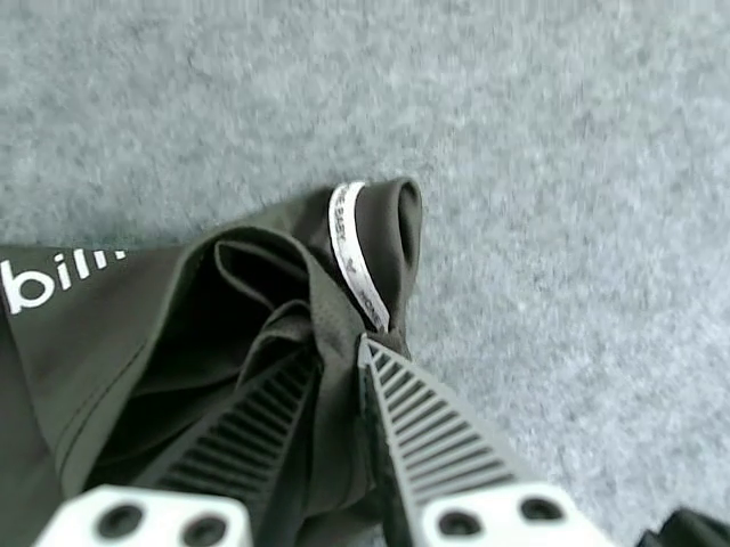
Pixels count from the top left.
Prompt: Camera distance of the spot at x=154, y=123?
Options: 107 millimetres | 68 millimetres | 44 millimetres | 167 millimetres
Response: 167 millimetres

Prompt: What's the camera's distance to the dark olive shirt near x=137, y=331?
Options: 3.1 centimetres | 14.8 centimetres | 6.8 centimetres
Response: 14.8 centimetres

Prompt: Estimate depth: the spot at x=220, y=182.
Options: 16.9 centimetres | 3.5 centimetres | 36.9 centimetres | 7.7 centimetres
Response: 16.9 centimetres

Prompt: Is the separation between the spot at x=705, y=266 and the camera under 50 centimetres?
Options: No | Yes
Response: Yes

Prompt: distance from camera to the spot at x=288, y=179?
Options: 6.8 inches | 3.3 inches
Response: 6.8 inches

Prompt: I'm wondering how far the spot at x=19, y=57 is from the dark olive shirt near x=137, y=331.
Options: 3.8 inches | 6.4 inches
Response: 3.8 inches

